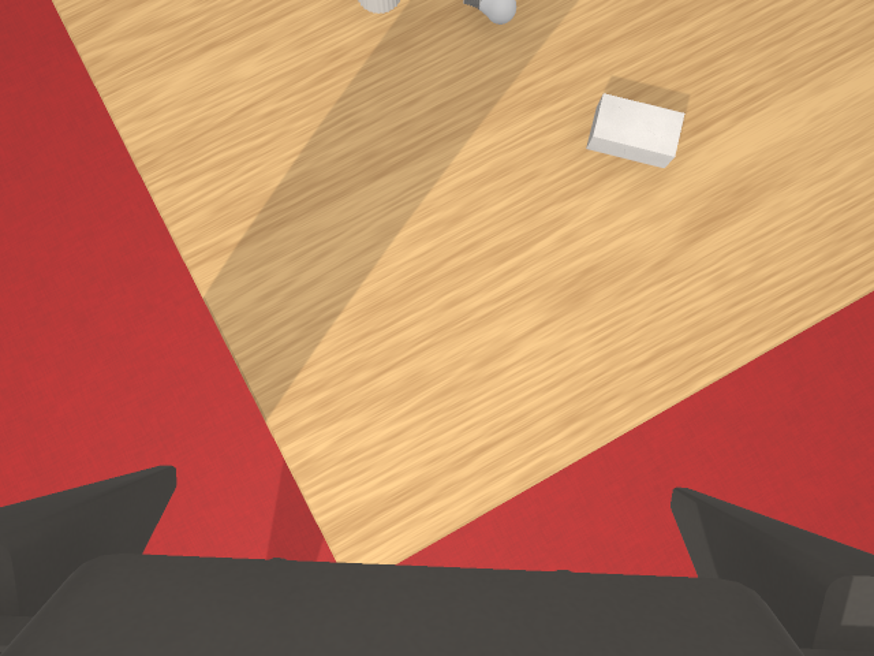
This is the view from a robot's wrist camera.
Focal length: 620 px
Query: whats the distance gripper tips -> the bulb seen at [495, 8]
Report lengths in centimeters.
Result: ~37.5 centimeters
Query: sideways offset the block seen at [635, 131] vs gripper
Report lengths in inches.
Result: Right by 5.1 inches
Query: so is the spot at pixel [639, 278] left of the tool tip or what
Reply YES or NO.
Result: NO
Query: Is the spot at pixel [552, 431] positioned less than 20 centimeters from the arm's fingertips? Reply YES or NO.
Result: NO
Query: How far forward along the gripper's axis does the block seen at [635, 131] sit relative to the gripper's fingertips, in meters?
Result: ~0.300 meters
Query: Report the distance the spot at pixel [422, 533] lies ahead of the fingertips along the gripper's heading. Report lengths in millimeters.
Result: ~217 millimeters
